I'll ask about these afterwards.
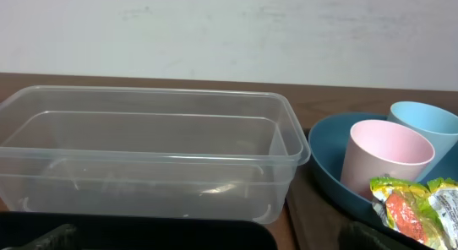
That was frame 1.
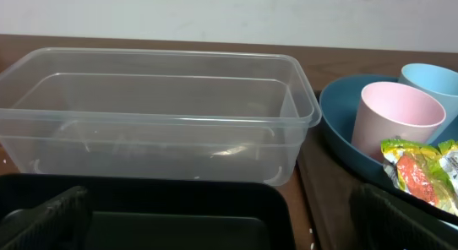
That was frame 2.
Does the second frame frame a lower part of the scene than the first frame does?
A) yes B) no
A
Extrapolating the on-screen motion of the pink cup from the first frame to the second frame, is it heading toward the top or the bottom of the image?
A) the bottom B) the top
B
